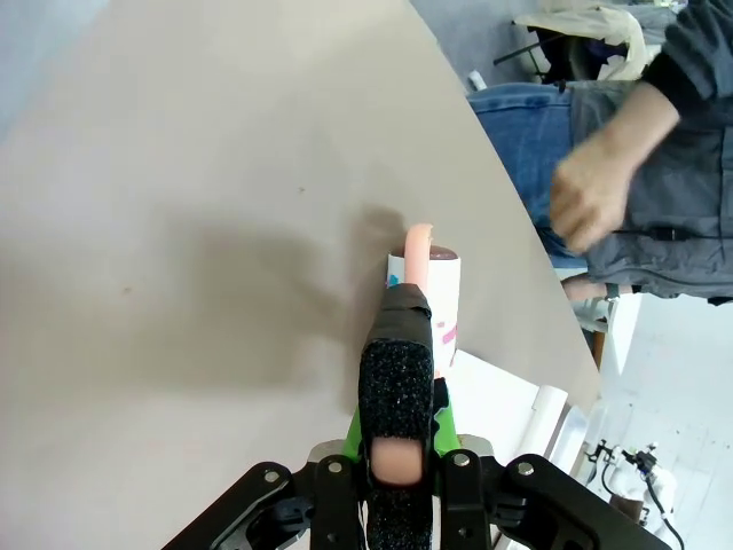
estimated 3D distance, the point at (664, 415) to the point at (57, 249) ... 398.6 centimeters
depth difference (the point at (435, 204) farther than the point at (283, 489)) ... 19.5 centimeters
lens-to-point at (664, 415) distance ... 281.7 centimeters
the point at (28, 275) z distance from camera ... 11.8 centimeters
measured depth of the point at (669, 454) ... 264.8 centimeters
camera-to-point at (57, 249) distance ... 12.6 centimeters
